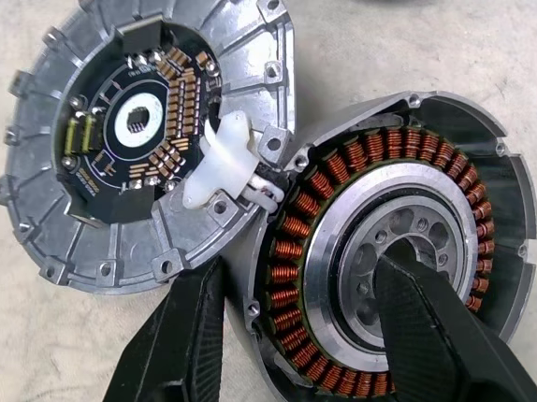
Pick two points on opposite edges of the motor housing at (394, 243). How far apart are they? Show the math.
Real size ~ 9.9 cm
Edge pixels: (258, 366), (506, 144)
Size in the image = sqrt((506 - 258)**2 + (366 - 144)**2) = 333 px
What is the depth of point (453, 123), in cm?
10.8
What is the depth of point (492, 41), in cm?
13.9
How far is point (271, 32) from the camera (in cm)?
9.4
